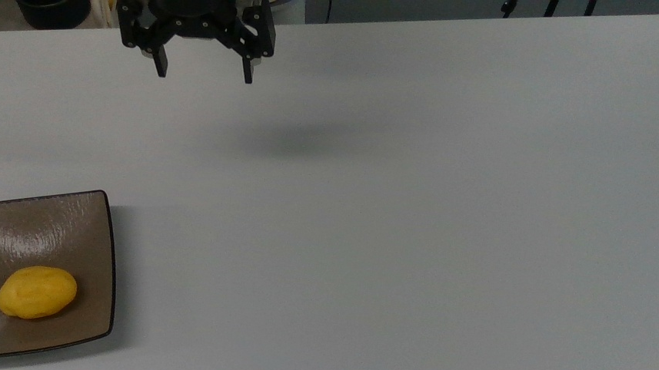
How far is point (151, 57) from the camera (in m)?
0.712
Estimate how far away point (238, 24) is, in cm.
68.2
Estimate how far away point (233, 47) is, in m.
0.676
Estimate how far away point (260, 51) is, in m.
0.684
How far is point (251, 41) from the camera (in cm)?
69.2
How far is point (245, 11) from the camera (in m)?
0.649
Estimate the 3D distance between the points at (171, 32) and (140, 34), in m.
0.046
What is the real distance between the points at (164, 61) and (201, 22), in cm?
10.0
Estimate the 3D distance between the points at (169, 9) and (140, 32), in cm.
9.1
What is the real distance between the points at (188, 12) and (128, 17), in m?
0.081
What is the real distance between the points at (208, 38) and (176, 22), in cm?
3.8
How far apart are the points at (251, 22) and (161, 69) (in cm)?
12.6
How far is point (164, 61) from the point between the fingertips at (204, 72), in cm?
4.4
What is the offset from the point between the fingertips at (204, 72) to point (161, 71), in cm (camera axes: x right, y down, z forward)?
-4.4, 0.2, -1.0
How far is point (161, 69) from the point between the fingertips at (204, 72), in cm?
4.5
